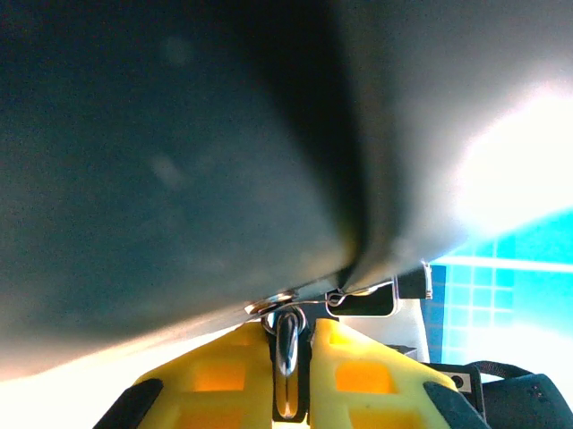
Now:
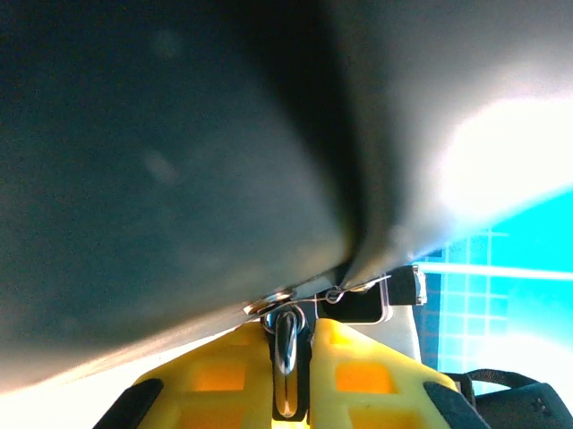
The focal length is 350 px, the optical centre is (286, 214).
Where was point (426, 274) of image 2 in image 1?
[432, 267]
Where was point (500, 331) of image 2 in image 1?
[505, 323]
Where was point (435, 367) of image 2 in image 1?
[439, 360]
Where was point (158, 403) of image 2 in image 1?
on the gripper
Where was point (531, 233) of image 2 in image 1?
[537, 225]
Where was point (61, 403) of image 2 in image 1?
[70, 381]
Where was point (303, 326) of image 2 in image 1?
on the gripper
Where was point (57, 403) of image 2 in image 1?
[66, 381]
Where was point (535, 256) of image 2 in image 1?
[542, 248]
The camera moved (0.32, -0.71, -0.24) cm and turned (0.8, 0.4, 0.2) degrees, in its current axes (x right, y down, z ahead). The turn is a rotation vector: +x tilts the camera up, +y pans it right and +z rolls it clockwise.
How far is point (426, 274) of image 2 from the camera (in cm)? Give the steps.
Match in image 1: (432, 267)
Lens distortion: small
Corrected for the turn = (432, 267) rotated by (-0.8, -0.4, -0.2) degrees = (430, 271)
Disparity in x = 430 − 426 = 4 px, too small to triangulate
Depth by eye ≈ 62.0 cm
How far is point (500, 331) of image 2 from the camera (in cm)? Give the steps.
Match in image 1: (505, 323)
Lens distortion: small
Corrected for the turn = (505, 323) rotated by (-0.8, -0.4, -0.2) degrees = (503, 327)
Disparity in y = 327 − 331 = -4 px, too small to triangulate
Depth by eye ≈ 59.6 cm
